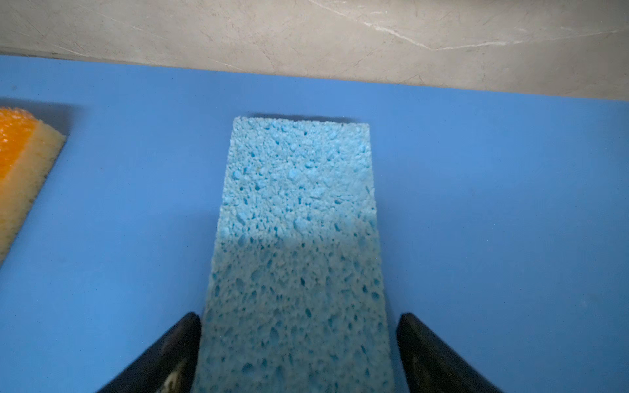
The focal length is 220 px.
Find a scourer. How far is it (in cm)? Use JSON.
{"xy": [295, 333], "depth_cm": 8.5}
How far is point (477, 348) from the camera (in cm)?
10.1
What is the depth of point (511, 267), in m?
0.11
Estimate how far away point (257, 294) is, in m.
0.09
